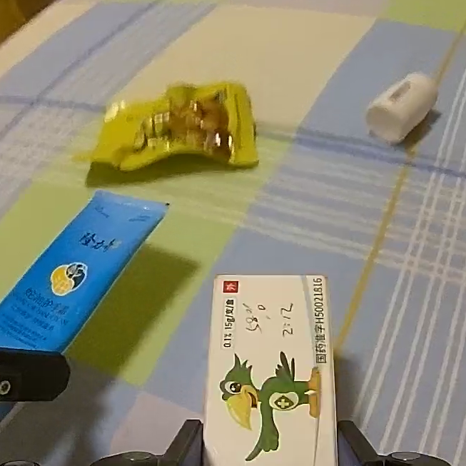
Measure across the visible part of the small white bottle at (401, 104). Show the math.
Physical size ~ 2.7 cm
Endpoints: (386, 89), (419, 123)
Size in the image = sqrt((419 - 386)**2 + (123 - 89)**2) = 47 px
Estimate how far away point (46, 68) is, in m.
0.404
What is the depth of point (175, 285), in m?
0.253
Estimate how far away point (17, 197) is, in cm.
30.7
